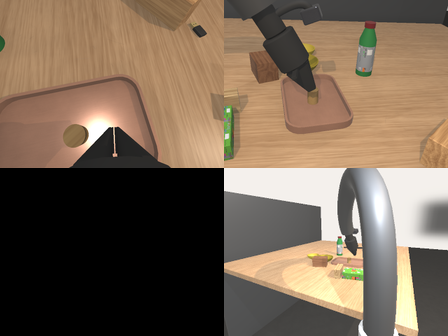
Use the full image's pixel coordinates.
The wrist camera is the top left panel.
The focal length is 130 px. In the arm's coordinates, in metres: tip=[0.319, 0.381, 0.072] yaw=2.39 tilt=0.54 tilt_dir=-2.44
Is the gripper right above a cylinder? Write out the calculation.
Cylinder: at (75, 135)
Spot straight below the gripper: (111, 134)
Offset right in the image: about -0.042 m
Offset up in the image: about 0.001 m
Image right, in the arm's axes = (cos(yaw), sin(yaw)) = (cos(2.39), sin(2.39)) = (-0.731, 0.683)
Image up, in the arm's axes = (-sin(yaw), cos(yaw)) = (-0.683, -0.731)
Move = offset right * image right + offset up * image up = -0.042 * (-0.731, 0.683) + 0.001 * (-0.683, -0.731) = (0.030, -0.029) m
Target = tip + move = (0.319, 0.381) + (0.030, -0.029) = (0.349, 0.352) m
Distance to move = sqrt(0.030^2 + (-0.029)^2) = 0.042 m
Lined up (within 0.02 m)? 0.042 >= 0.02, so no
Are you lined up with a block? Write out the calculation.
Block: at (170, 3)
Spot straight below the gripper: (111, 134)
Offset right in the image: about 0.112 m
Offset up in the image: about 0.213 m
Image right, in the arm's axes = (cos(yaw), sin(yaw)) = (cos(2.39), sin(2.39)) = (-0.731, 0.683)
Image up, in the arm's axes = (-sin(yaw), cos(yaw)) = (-0.683, -0.731)
Move = offset right * image right + offset up * image up = 0.112 * (-0.731, 0.683) + 0.213 * (-0.683, -0.731) = (-0.227, -0.079) m
Target = tip + move = (0.319, 0.381) + (-0.227, -0.079) = (0.092, 0.302) m
Distance to move = sqrt((-0.227)^2 + (-0.079)^2) = 0.240 m
Lined up (within 0.02 m)? 0.240 >= 0.02, so no
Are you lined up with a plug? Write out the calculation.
Plug: at (198, 29)
Spot straight below the gripper: (111, 134)
Offset right in the image: about 0.180 m
Offset up in the image: about 0.186 m
Image right, in the arm's axes = (cos(yaw), sin(yaw)) = (cos(2.39), sin(2.39)) = (-0.731, 0.683)
Image up, in the arm's axes = (-sin(yaw), cos(yaw)) = (-0.683, -0.731)
Move = offset right * image right + offset up * image up = 0.180 * (-0.731, 0.683) + 0.186 * (-0.683, -0.731) = (-0.259, -0.013) m
Target = tip + move = (0.319, 0.381) + (-0.259, -0.013) = (0.060, 0.368) m
Distance to move = sqrt((-0.259)^2 + (-0.013)^2) = 0.259 m
Lined up (within 0.02 m)? 0.259 >= 0.02, so no
